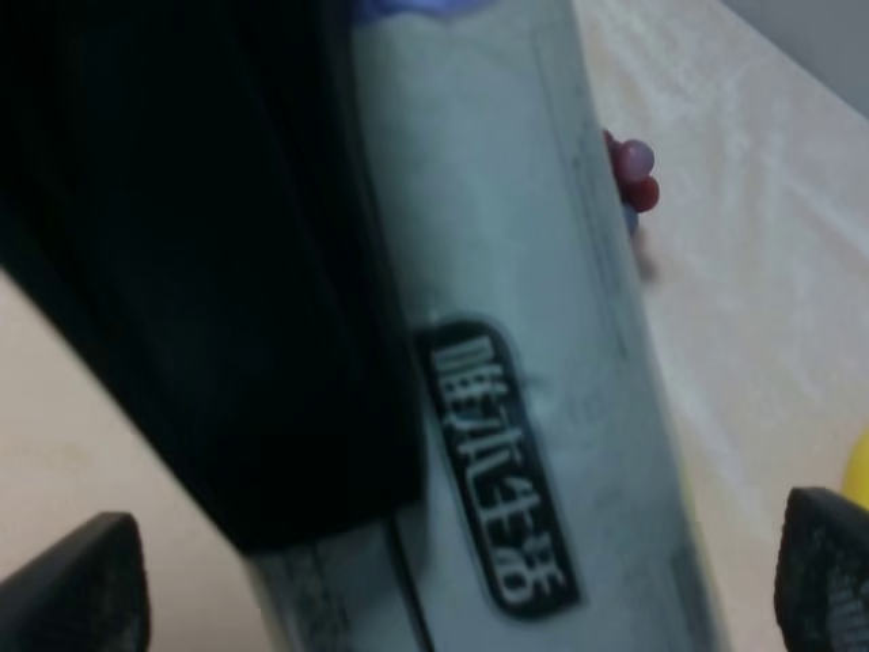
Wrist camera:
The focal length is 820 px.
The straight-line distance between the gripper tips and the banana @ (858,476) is 288 mm.
